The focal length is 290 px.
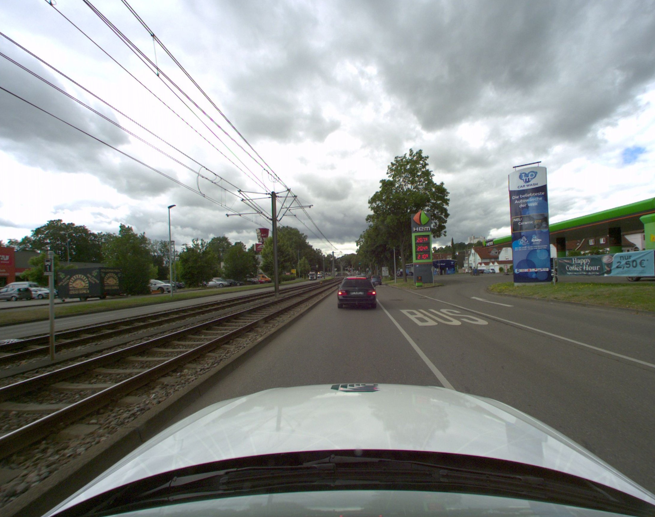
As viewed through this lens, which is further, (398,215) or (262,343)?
(398,215)

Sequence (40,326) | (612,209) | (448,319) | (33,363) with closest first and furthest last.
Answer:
(33,363) → (448,319) → (40,326) → (612,209)

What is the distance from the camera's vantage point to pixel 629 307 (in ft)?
27.3

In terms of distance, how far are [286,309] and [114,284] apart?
2263cm

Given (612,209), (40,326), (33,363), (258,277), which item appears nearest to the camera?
(33,363)

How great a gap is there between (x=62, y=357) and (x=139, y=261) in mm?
30992

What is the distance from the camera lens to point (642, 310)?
7.84m

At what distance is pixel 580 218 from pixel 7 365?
1405 inches

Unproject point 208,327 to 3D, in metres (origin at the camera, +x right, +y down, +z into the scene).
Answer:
(-3.40, 1.98, 8.57)

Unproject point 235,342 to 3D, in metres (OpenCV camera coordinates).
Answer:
(-1.99, 1.84, 6.46)

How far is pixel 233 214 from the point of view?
67.4 feet

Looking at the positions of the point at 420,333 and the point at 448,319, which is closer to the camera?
the point at 420,333

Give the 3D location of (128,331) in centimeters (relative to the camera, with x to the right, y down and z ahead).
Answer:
(-563, 208, 864)

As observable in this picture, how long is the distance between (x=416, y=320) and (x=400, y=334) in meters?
2.36

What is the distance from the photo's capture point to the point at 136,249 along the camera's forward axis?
30.8 metres

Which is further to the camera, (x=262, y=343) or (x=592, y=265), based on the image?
(x=592, y=265)

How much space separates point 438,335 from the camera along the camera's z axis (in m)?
6.77

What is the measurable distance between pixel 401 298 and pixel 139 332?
13.6m

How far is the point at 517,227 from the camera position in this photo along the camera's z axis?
58.3 ft

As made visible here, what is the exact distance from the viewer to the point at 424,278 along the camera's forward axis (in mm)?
30023

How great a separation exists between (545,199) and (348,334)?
1713cm

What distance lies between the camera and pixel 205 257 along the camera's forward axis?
45.7m

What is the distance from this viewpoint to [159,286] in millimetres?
35106
